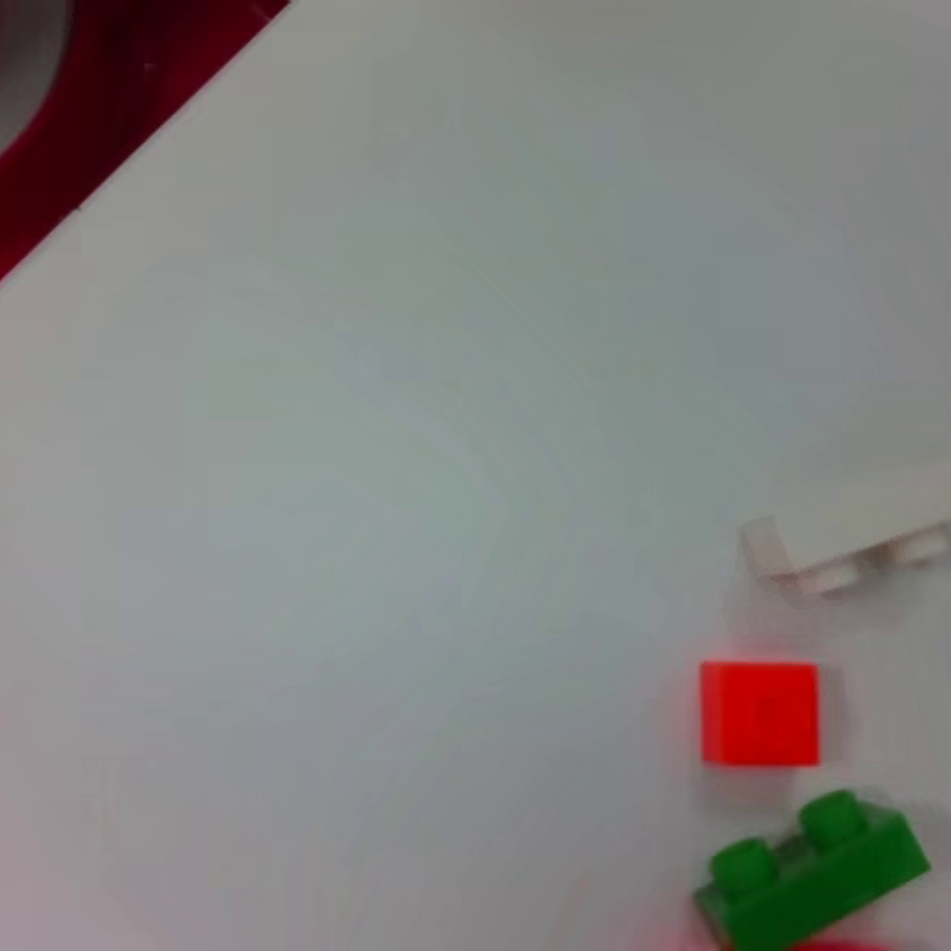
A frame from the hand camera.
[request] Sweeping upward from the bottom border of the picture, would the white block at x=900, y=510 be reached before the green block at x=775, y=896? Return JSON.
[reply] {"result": "no"}
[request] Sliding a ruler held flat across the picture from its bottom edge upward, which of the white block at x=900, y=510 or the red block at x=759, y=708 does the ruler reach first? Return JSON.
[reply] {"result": "the red block"}
